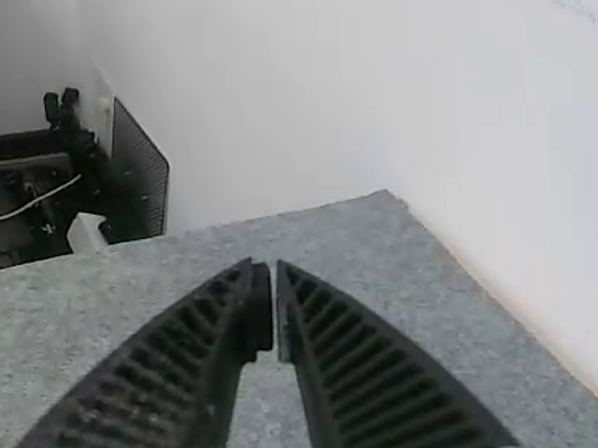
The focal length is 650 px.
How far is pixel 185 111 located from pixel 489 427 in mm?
1006

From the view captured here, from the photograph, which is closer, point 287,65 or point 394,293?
point 394,293

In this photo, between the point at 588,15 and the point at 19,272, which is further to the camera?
the point at 19,272

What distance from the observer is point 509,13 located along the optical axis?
1.519 ft

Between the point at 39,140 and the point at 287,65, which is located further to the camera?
the point at 39,140

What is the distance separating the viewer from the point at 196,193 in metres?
1.066

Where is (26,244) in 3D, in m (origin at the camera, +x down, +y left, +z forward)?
(0.046, 0.631, 1.539)

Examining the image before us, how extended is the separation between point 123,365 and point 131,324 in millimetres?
370

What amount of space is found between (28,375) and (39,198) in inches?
50.54

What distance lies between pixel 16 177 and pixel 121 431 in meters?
1.743

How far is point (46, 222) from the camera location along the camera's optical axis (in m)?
1.591

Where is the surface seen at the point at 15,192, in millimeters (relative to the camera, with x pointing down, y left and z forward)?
(-82, 721, 1681)

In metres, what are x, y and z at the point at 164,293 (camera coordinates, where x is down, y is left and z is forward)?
(0.050, 0.098, 0.483)

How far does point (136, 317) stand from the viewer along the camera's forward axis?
1.512 ft

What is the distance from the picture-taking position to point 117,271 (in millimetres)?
494

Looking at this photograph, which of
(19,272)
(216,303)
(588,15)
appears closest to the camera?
(216,303)

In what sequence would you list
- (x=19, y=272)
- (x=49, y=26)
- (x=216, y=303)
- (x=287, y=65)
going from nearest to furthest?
(x=216, y=303) < (x=19, y=272) < (x=287, y=65) < (x=49, y=26)

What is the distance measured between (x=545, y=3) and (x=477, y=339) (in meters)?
0.243

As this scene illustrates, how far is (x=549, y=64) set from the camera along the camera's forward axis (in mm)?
443

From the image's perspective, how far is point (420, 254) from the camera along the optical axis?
1.827 ft

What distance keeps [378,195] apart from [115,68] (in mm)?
891

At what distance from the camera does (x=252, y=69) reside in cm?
82.2

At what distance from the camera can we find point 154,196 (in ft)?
4.110
